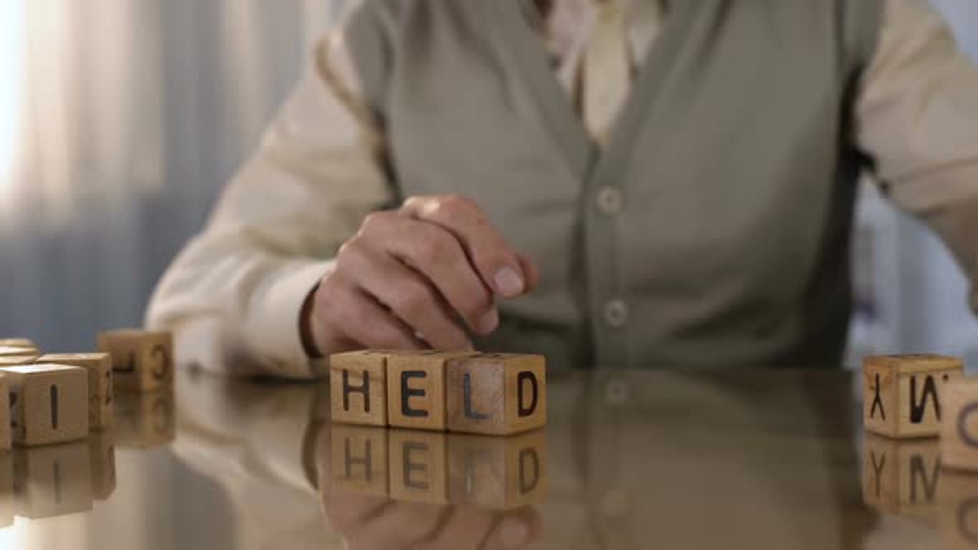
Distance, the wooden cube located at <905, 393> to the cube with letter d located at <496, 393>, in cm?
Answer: approximately 17.2 cm
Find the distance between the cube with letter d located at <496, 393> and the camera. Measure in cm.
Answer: approximately 72.8 cm
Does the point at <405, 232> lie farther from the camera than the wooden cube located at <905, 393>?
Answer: yep
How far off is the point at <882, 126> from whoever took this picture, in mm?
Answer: approximately 1085 mm
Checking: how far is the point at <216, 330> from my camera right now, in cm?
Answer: approximately 100.4 cm
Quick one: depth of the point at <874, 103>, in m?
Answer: approximately 1.085 m
